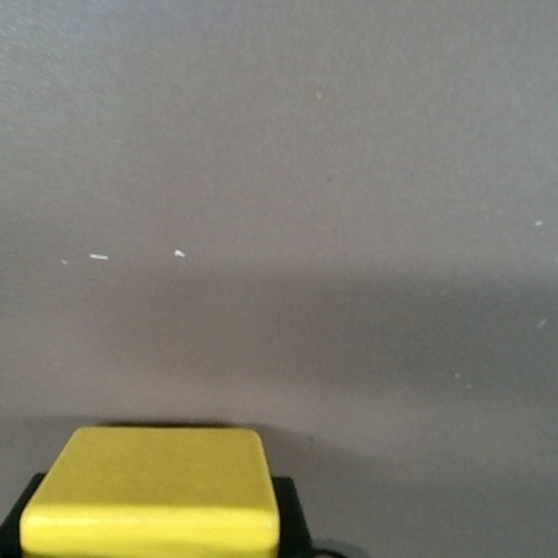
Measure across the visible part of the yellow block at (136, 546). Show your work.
Physical size ≈ 4.9 cm
Edge pixels: (23, 546), (277, 546)
Size in pixels = 277 - 23 = 254 px
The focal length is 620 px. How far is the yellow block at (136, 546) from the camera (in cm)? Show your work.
Distance from the camera = focal length × physical size / size in pixels = 620 × 4.9 / 254 = 12.0 cm
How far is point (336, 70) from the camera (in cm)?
15.7
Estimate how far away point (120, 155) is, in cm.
16.2
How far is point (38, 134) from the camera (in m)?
0.16
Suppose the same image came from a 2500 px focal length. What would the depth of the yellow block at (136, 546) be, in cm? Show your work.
Distance from the camera = focal length × physical size / size in pixels = 2500 × 4.9 / 254 = 48.2 cm
